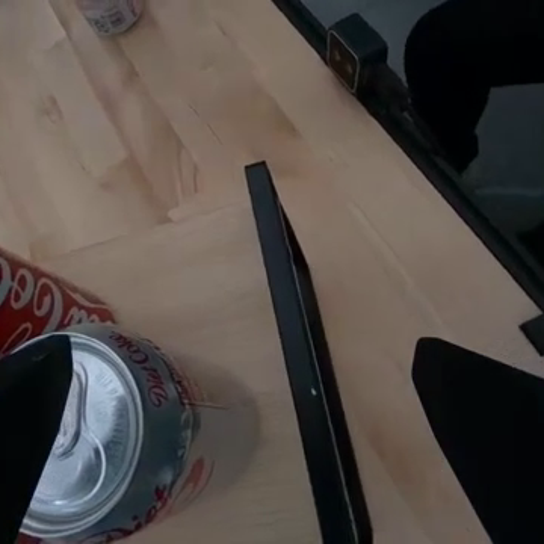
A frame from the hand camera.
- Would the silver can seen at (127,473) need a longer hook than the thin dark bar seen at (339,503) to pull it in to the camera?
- No.
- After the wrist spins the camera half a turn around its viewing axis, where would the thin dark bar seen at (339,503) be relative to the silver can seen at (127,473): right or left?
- Left.
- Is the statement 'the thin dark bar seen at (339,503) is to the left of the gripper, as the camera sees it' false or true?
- False.
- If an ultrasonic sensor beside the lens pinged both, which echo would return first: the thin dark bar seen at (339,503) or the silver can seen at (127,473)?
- The silver can.
